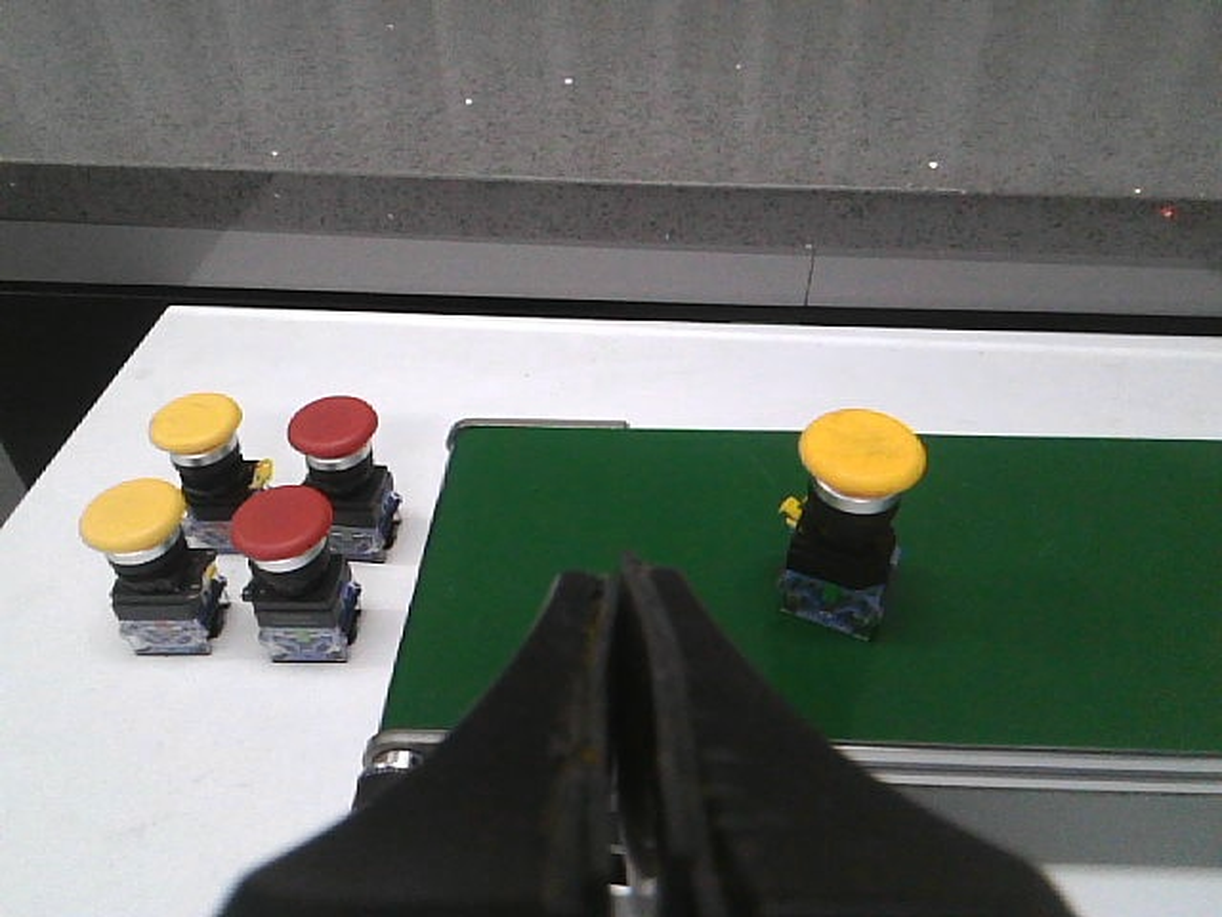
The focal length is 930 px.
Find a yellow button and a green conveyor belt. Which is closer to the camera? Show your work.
Yellow button: at (863, 453), depth ~ 29.7 cm
Green conveyor belt: at (1054, 621), depth ~ 33.1 cm
Depths: 29.7 < 33.1
Closer to the camera: yellow button
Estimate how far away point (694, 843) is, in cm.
6.7
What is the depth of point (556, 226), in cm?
56.1
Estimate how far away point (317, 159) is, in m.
0.559
